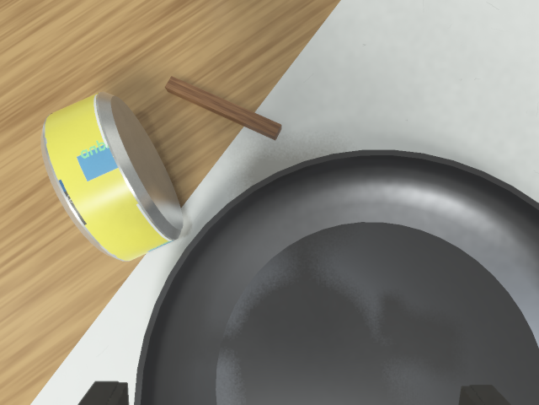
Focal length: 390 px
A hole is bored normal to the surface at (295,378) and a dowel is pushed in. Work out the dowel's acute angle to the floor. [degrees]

90

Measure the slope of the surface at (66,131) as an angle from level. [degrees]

15

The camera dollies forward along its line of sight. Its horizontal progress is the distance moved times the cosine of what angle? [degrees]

76

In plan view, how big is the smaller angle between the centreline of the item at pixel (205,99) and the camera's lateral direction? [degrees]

27

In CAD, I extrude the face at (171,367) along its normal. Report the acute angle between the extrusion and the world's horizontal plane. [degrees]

57

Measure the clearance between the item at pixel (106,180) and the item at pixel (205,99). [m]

0.038

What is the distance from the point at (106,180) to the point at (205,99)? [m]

0.110

